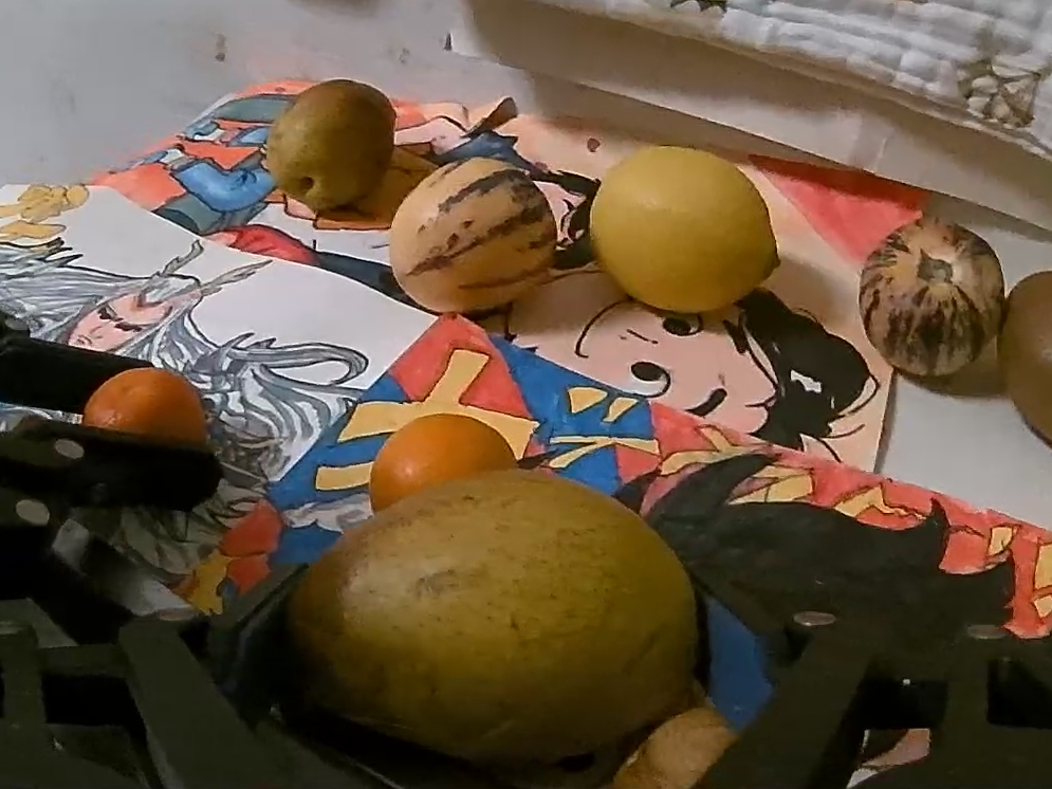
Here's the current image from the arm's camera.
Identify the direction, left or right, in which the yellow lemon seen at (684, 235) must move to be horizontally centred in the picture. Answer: left
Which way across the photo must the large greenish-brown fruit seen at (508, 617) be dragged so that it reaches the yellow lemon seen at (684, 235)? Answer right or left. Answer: right
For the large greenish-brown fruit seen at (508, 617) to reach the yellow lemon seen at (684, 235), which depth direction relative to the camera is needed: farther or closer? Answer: farther
